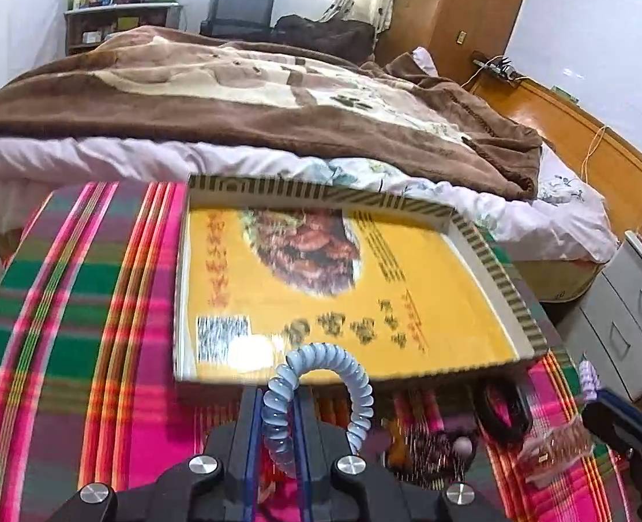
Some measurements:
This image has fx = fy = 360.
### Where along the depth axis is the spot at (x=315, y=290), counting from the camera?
I'd estimate 11.7 in.

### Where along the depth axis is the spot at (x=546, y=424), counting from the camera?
I'd estimate 10.3 in.

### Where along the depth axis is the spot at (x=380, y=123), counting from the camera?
I'd estimate 37.0 in.

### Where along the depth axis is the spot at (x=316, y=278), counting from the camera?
I'd estimate 12.1 in.

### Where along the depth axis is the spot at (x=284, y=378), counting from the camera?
I'd estimate 4.3 in.

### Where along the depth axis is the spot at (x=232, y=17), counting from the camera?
I'd estimate 80.5 in.

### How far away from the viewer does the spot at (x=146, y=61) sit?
32.1 in.

